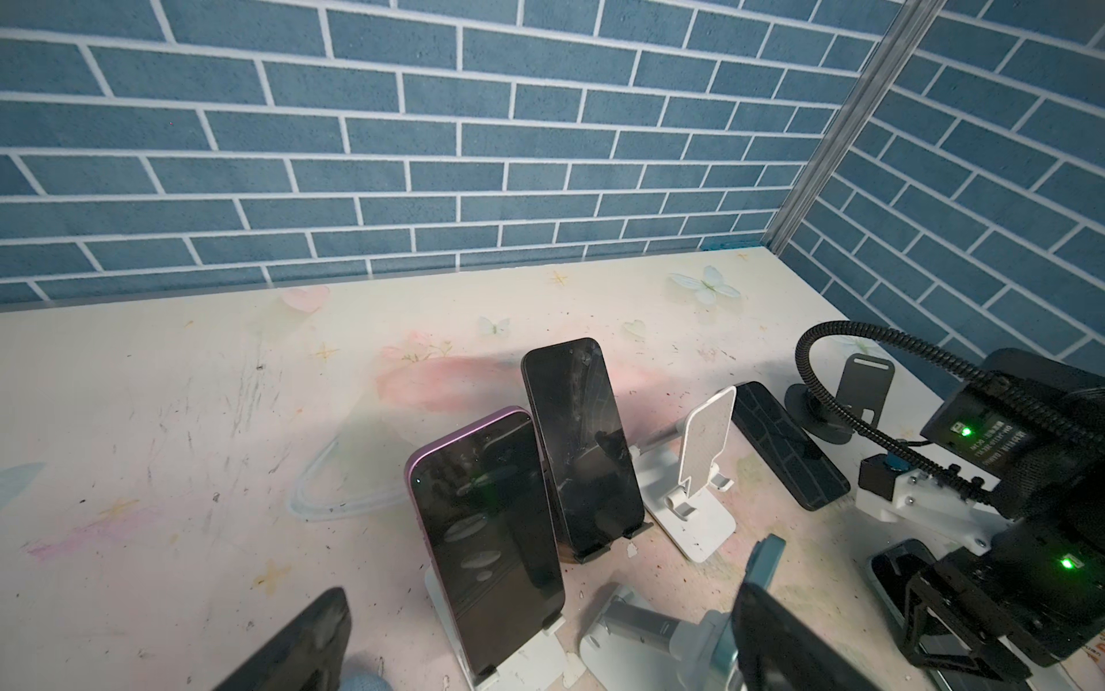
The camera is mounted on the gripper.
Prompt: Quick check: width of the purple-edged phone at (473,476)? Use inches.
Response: I'd put it at 2.8 in.

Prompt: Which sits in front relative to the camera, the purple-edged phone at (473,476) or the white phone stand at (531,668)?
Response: The purple-edged phone, by the look of it.

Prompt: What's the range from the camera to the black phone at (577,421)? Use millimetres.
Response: Looks like 300 mm.

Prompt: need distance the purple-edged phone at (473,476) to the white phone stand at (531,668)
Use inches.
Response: About 6.6 in.

